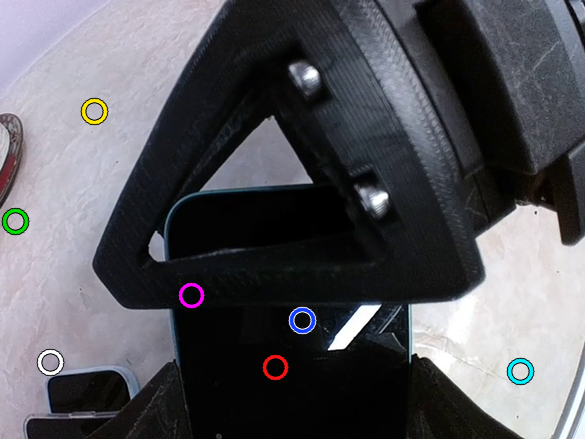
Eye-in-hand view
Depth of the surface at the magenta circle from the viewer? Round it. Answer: 7 cm
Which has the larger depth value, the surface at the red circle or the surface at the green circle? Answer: The surface at the green circle
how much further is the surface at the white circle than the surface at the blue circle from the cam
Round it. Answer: 8 cm
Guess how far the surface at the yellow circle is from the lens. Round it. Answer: 27 cm
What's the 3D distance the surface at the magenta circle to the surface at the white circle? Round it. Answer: 20 cm
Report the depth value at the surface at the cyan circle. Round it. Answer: 17 cm
